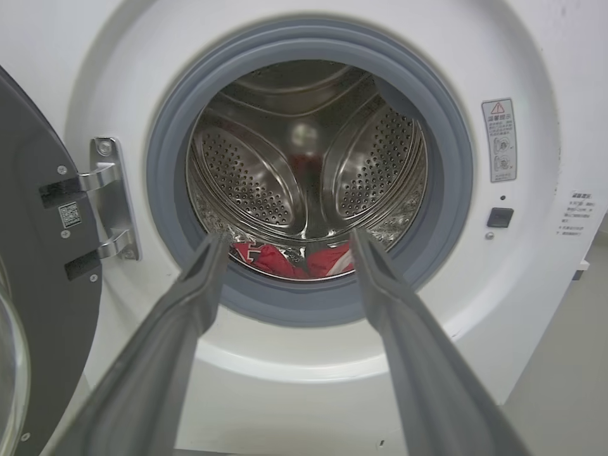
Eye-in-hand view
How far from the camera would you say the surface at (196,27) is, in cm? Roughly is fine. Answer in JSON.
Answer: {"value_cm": 26}
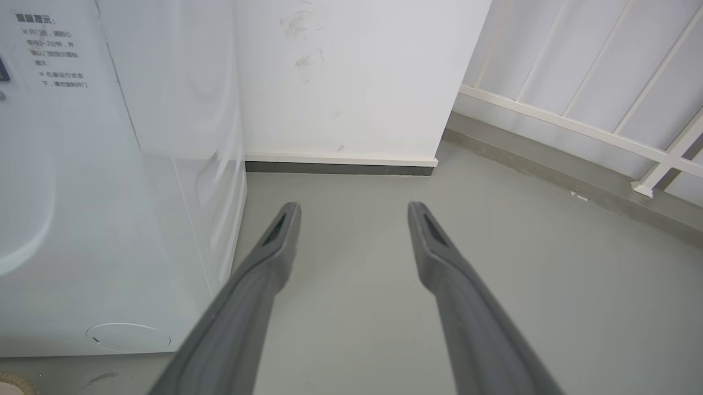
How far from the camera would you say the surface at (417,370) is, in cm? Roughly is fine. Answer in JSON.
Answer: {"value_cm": 51}
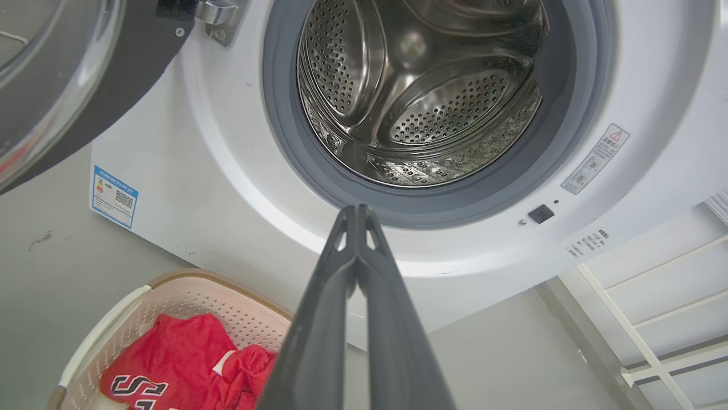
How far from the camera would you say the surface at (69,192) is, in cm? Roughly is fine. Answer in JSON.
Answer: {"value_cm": 47}
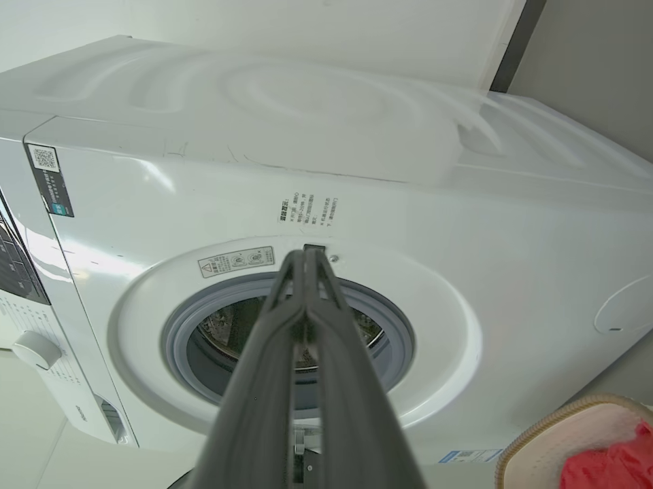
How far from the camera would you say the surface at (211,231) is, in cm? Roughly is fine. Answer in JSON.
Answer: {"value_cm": 30}
